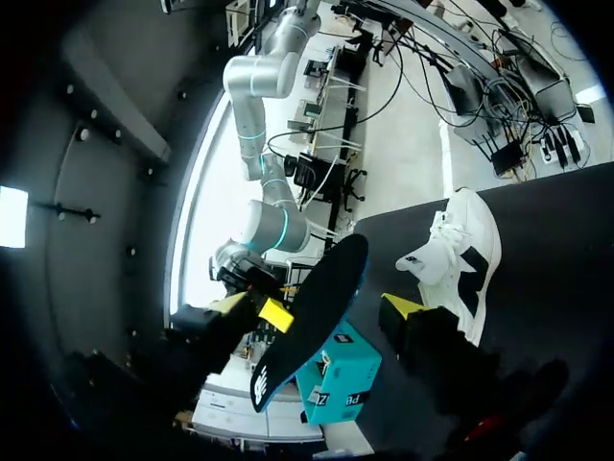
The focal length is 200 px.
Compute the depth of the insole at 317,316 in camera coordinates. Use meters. approx. 0.18 meters
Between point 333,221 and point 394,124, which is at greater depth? point 333,221
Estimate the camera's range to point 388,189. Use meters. approx. 2.05 meters
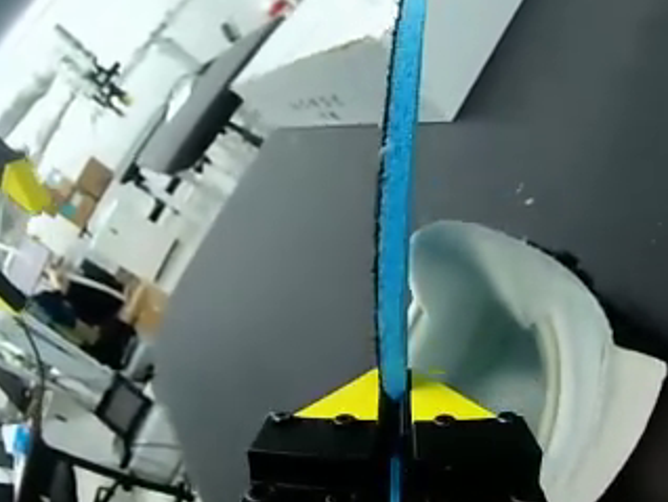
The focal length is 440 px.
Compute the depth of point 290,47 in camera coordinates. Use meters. approx. 0.47 meters
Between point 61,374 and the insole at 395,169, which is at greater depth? point 61,374
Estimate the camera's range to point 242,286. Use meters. approx. 0.49 meters
